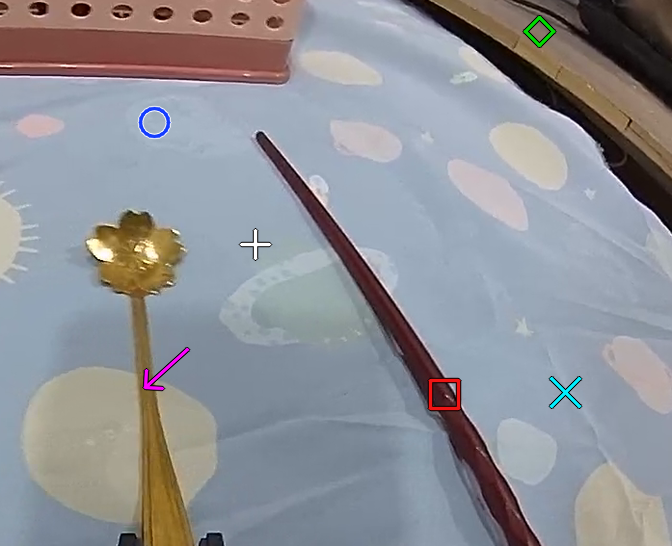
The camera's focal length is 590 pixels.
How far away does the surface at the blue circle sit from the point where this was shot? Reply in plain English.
From the viewpoint of this photo, the surface at the blue circle is 236 millimeters away.

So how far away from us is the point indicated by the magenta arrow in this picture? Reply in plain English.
In camera coordinates, the point indicated by the magenta arrow has a depth of 145 millimeters.

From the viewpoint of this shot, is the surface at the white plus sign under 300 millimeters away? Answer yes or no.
Yes

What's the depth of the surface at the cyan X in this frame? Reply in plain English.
The depth of the surface at the cyan X is 208 millimeters.

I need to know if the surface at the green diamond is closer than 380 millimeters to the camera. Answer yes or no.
No

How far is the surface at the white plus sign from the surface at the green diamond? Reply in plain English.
Measured point to point, the surface at the white plus sign and the surface at the green diamond are 482 millimeters apart.

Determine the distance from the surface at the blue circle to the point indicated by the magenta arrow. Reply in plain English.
Going straight from the surface at the blue circle to the point indicated by the magenta arrow covers 133 millimeters.

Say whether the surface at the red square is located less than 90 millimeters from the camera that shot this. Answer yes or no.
No

